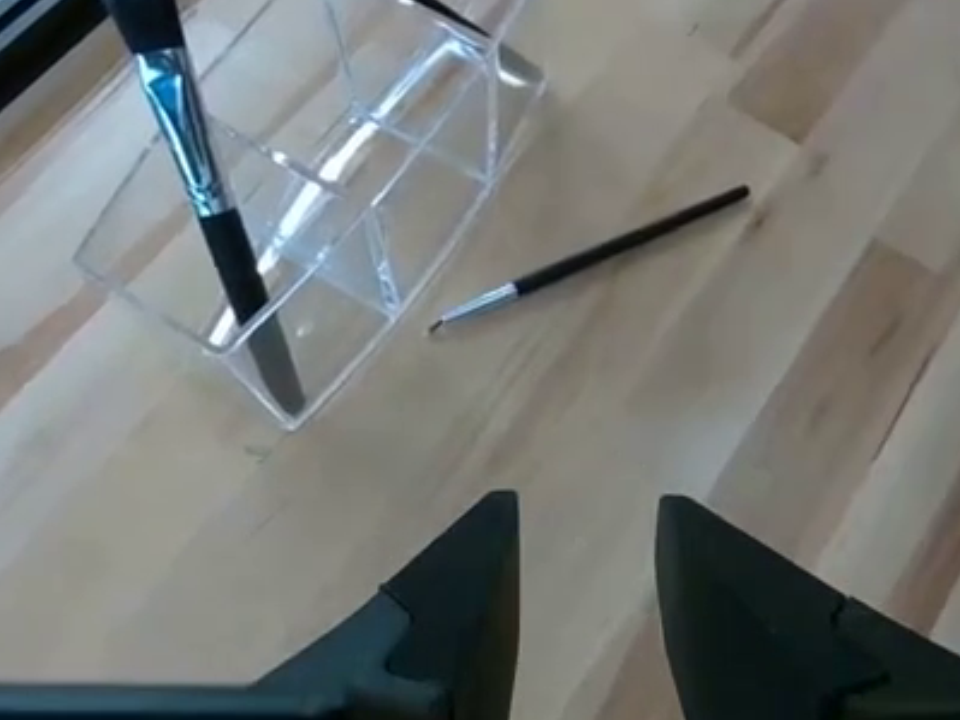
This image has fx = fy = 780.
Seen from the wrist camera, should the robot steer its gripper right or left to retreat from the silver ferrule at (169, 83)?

right

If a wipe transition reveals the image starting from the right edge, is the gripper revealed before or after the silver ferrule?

before

